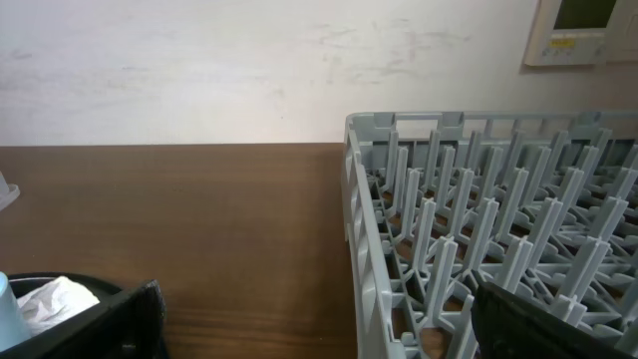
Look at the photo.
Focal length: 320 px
<question>At what distance from the camera does pixel (122, 258) appear in inches? Tell me briefly.</question>
<answer>It's roughly 14.2 inches from the lens.</answer>
<question>Which is closest to the camera between pixel (522, 304) and pixel (218, 146)? Tell me briefly.</question>
<answer>Pixel (522, 304) is nearer.</answer>
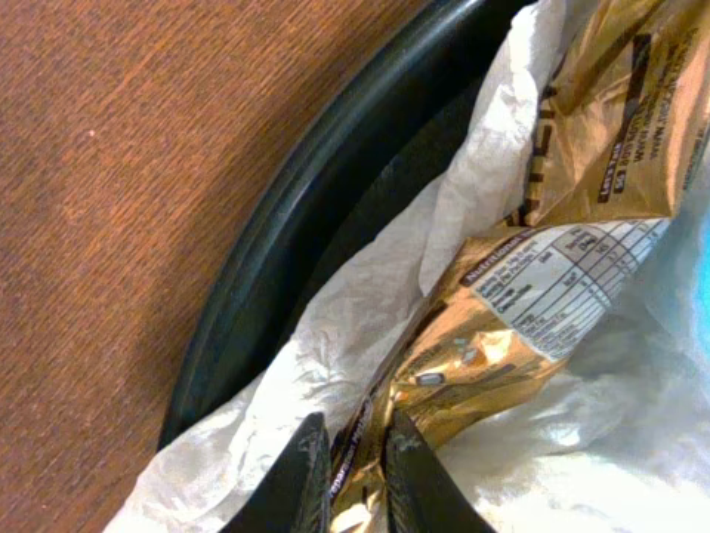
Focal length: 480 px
<question>At what distance from the camera does pixel (377, 203) appear in inches? Tell me briefly.</question>
<answer>It's roughly 4.8 inches from the lens.</answer>
<question>Which is closest to the camera between pixel (392, 98) and pixel (37, 68)? Tell me briefly.</question>
<answer>Pixel (392, 98) is nearer.</answer>
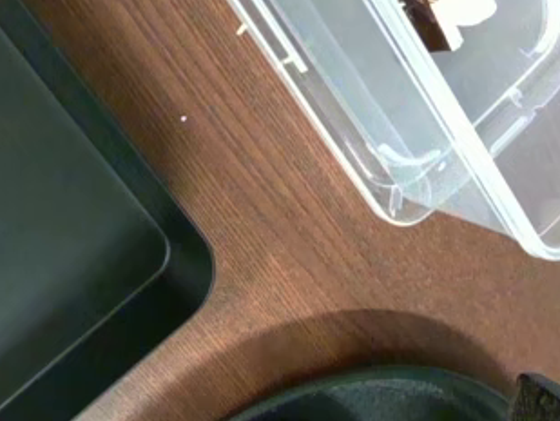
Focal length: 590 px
<question>At what distance from the camera does pixel (149, 49) appear in inches? Tell me briefly.</question>
<answer>It's roughly 10.6 inches from the lens.</answer>
<question>Which is closest to the camera between pixel (249, 218) and pixel (486, 120)? Tell me briefly.</question>
<answer>Pixel (249, 218) is nearer.</answer>
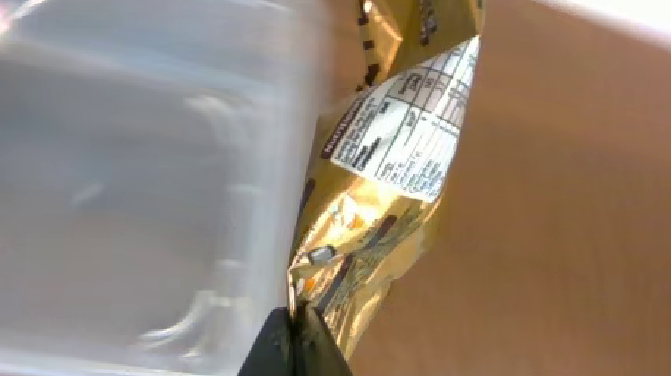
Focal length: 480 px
<question>At what distance from the camera does pixel (572, 221) appear in inches? Tell me briefly.</question>
<answer>It's roughly 14.6 inches from the lens.</answer>
